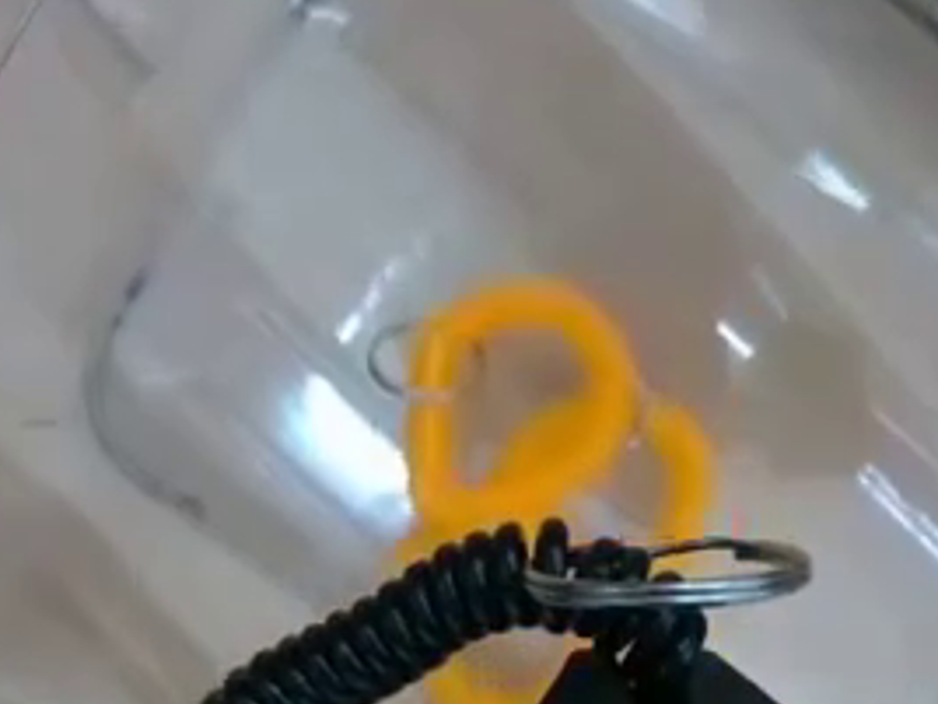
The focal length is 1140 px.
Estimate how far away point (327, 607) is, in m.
0.269
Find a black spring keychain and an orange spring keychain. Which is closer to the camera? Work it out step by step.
Black spring keychain: pixel (498, 583), depth ≈ 11.9 cm
Orange spring keychain: pixel (568, 450), depth ≈ 25.8 cm
Depths: 11.9 < 25.8
Closer to the camera: black spring keychain
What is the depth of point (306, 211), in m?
0.251
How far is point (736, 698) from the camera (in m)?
0.094
